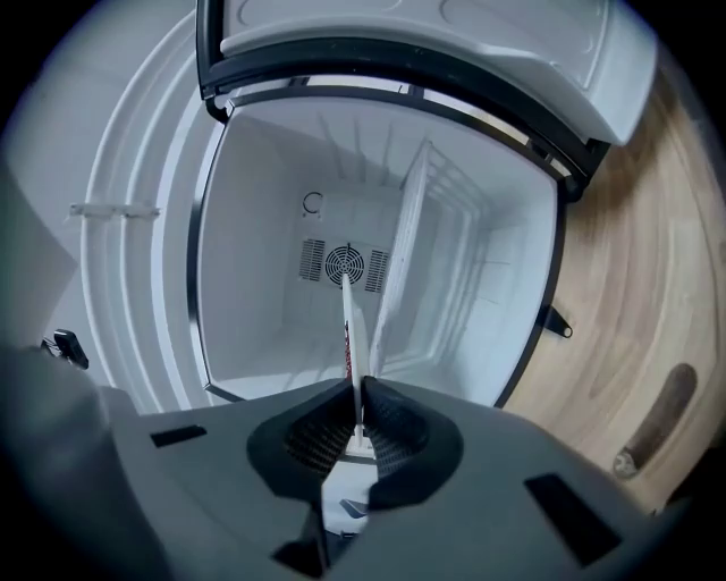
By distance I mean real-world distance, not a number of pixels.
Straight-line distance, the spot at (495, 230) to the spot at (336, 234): thirty centimetres.
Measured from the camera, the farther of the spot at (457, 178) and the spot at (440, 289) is the spot at (440, 289).
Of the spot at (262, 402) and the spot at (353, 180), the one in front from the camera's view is the spot at (262, 402).
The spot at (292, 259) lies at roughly thirty-five centimetres from the camera.
